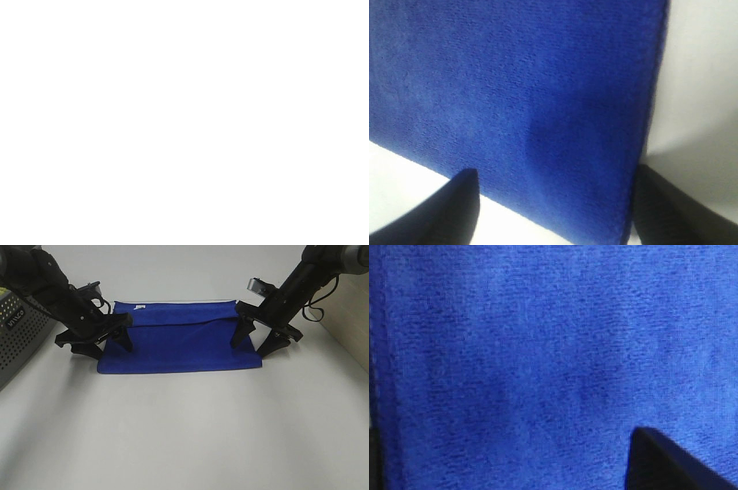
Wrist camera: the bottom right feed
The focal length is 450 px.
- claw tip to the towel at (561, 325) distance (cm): 4
